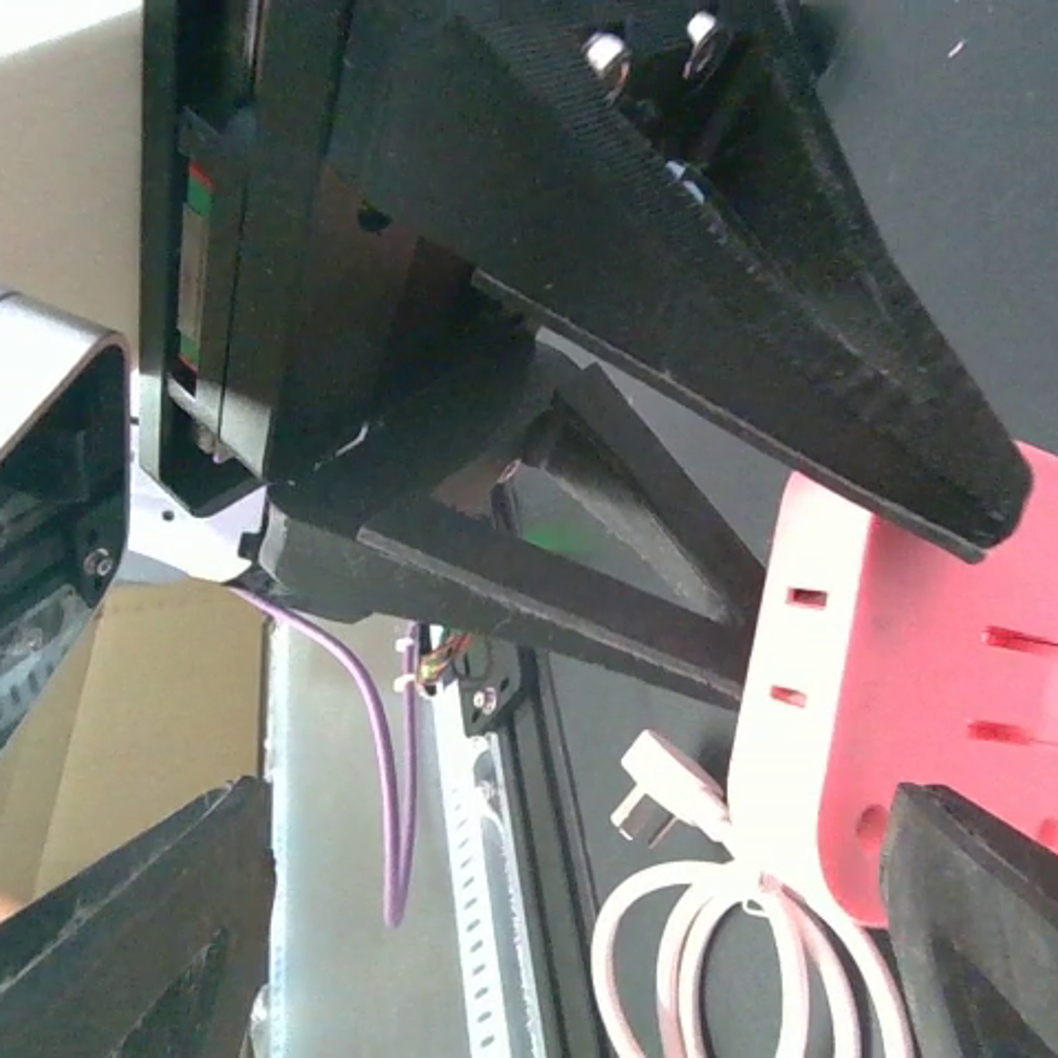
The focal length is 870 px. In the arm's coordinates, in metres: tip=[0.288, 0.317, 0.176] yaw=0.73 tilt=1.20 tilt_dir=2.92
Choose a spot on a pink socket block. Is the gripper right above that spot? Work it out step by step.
Pink socket block: at (907, 662)
Going straight down, the gripper lands at: (766, 840)
Error right in the image ≈ 0.019 m
Error up in the image ≈ 0.021 m
Image right, in the arm's axes = (cos(yaw), sin(yaw)) = (cos(0.73), sin(0.73)) = (0.745, 0.667)
Image up, in the arm's axes = (-sin(yaw), cos(yaw)) = (-0.667, 0.745)
Move = error right × image right + error up × image up = 0.019 × (0.745, 0.667) + 0.021 × (-0.667, 0.745) = (0.000, 0.028) m
Target = tip + move = (0.288, 0.317) + (0.000, 0.028) = (0.288, 0.345) m
Length of the move = √(0.000² + 0.028²) = 0.028 m
Lined up (within 0.02 m)? 0.028 ≥ 0.02, so no
